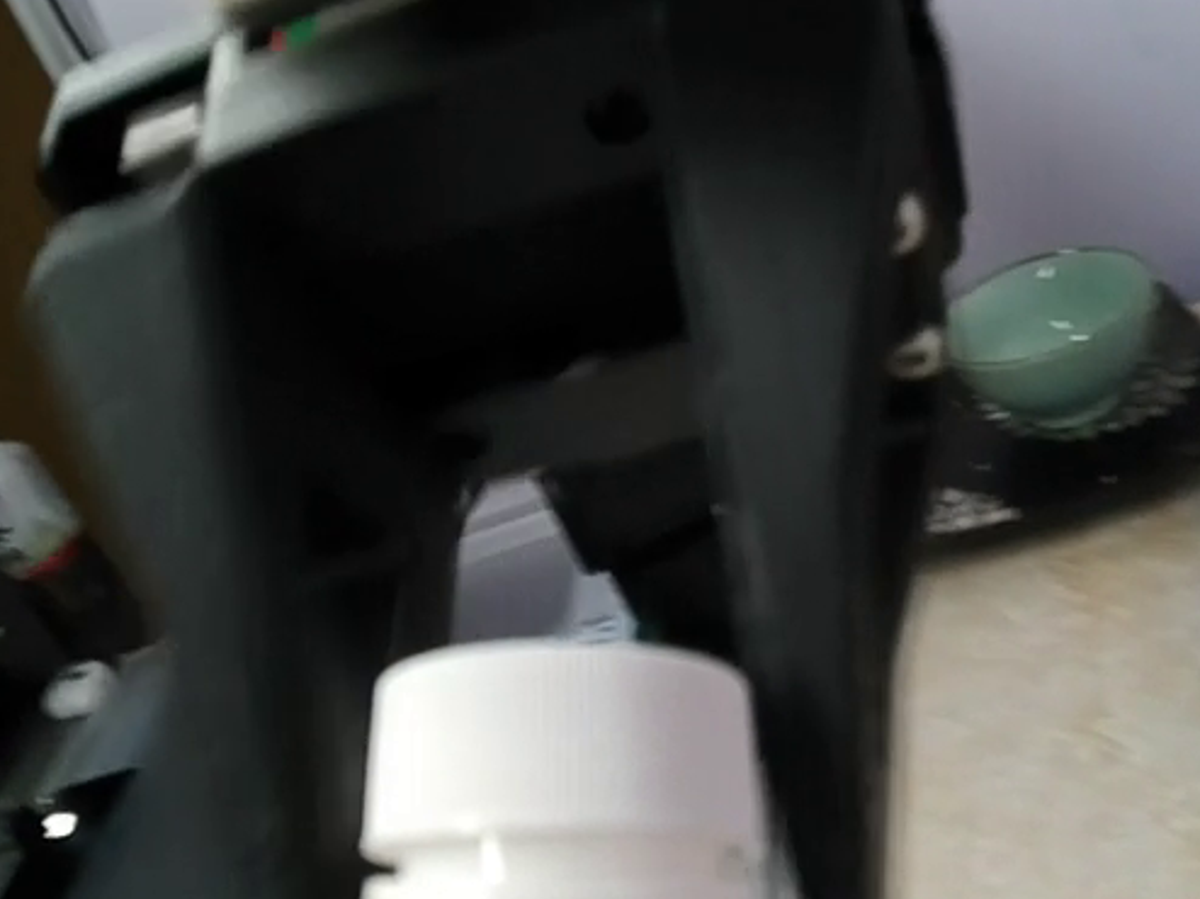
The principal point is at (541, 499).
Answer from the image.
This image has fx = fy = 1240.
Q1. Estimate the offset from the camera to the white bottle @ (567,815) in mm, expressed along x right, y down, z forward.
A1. (2, 20, 77)

